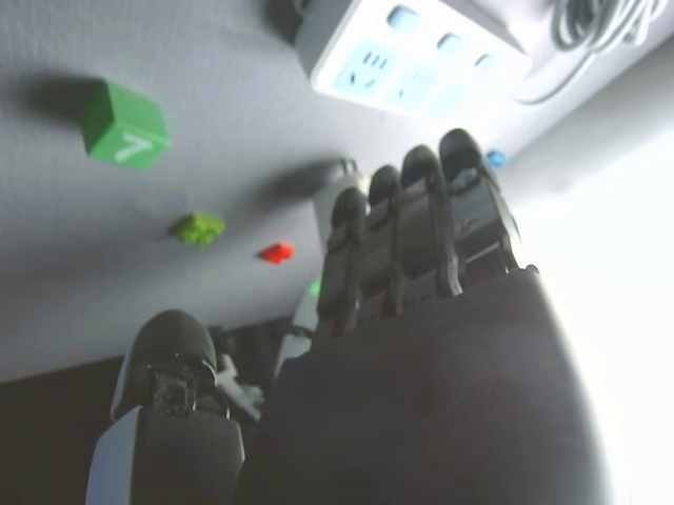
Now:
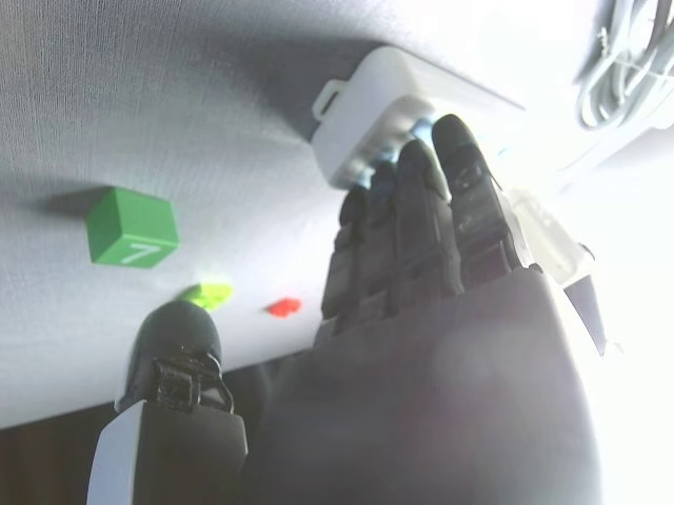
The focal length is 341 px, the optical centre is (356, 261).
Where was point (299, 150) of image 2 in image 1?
[283, 54]
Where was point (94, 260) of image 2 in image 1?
[88, 151]
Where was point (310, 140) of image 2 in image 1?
[293, 42]
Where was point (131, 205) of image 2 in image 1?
[122, 98]
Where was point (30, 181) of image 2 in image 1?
[26, 67]
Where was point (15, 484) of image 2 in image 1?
[21, 434]
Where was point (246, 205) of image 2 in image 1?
[234, 118]
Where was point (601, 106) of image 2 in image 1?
[577, 23]
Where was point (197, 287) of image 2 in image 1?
[190, 217]
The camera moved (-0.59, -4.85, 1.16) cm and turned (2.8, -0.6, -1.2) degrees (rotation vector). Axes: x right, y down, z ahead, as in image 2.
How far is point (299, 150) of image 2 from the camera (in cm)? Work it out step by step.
Match in image 1: (283, 54)
Lens distortion: small
Without the rotation = (283, 54) rotated by (-2.8, 0.6, 1.2) degrees = (293, 75)
Shift in y = 75 − 150 = -75 px
Pixels from centre = 75 − 261 = -186 px
Depth = (focal length × move down − pixels from centre × move ahead) / shift = (341 × (-4.85) − (-186) × 1.16) / (-75) = (-1653.85 − (-215.76)) / (-75) = -1438.09 / (-75) = 19.2 cm
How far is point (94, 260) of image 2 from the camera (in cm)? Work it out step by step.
Match in image 1: (88, 151)
Lens distortion: small
Without the rotation = (88, 151) rotated by (-2.8, 0.6, 1.2) degrees = (100, 165)
Shift in y = 165 − 260 = -95 px
Pixels from centre = 165 − 261 = -96 px
Depth = (focal length × move down − pixels from centre × move ahead) / shift = (341 × (-4.85) − (-96) × 1.16) / (-95) = (-1653.85 − (-111.36)) / (-95) = -1542.49 / (-95) = 16.2 cm
